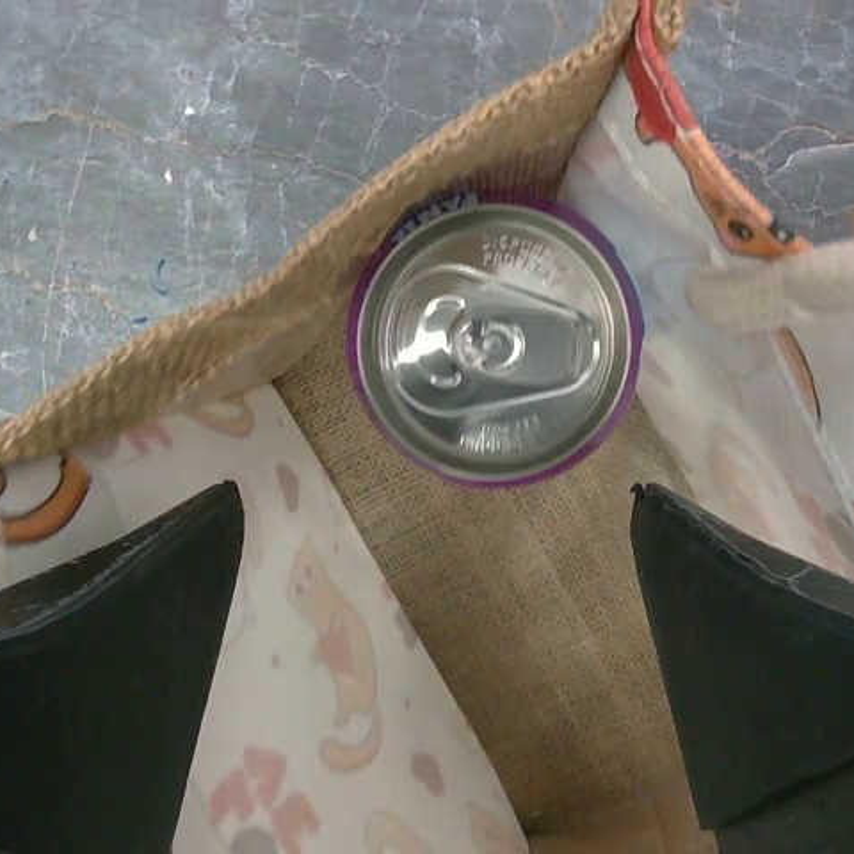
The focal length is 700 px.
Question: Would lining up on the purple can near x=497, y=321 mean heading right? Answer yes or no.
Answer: Yes.

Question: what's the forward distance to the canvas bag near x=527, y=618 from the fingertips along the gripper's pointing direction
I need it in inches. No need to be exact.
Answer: 1in.

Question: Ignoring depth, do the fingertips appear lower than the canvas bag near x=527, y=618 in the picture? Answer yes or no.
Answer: No.

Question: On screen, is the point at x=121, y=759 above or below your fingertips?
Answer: Below.

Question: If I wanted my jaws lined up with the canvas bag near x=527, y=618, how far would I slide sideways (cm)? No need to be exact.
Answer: Right: 3cm.

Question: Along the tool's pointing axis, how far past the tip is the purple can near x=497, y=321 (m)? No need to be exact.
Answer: 0.02m.

